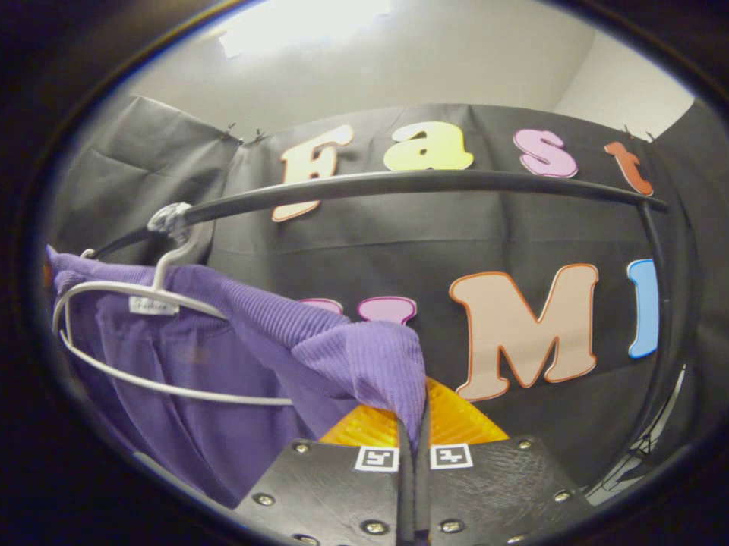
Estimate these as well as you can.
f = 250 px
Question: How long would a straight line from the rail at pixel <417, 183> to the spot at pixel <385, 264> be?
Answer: Close to 356 millimeters.

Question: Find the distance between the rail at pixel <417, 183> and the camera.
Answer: Around 156 millimeters.

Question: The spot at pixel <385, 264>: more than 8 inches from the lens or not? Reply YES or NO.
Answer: YES.

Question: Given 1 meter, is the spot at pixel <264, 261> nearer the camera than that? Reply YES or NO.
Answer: YES.

